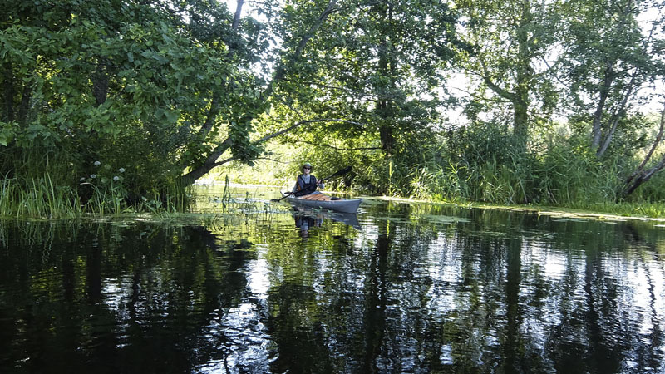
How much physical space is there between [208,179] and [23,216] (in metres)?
24.6

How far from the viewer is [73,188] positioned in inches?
409

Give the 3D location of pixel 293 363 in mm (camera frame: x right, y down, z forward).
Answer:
(-223, 997, 3107)

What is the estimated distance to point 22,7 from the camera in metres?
9.94

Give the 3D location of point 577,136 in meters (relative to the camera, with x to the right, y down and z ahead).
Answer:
(8.62, -1.77, 19.39)

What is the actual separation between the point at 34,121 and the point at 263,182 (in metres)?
21.8

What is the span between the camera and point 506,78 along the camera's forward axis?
23.0 meters

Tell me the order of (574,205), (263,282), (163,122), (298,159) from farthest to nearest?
(298,159)
(574,205)
(163,122)
(263,282)

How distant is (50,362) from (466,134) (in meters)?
18.5

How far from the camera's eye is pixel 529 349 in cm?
351

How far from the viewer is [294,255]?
6.62m

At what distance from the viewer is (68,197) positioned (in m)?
10.0

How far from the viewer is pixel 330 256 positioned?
666 cm

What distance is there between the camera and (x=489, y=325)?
402cm

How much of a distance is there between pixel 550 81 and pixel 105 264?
64.9 feet

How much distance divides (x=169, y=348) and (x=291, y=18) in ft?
39.0

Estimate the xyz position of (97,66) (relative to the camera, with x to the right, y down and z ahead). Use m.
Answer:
(-4.59, -2.36, 10.77)

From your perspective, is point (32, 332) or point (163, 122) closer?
point (32, 332)

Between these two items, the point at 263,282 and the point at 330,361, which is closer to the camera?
the point at 330,361

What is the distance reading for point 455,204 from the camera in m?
17.7

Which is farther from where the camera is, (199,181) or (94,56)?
(199,181)

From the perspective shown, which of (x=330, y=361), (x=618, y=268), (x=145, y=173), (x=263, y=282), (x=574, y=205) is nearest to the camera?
(x=330, y=361)

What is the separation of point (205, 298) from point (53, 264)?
6.91ft
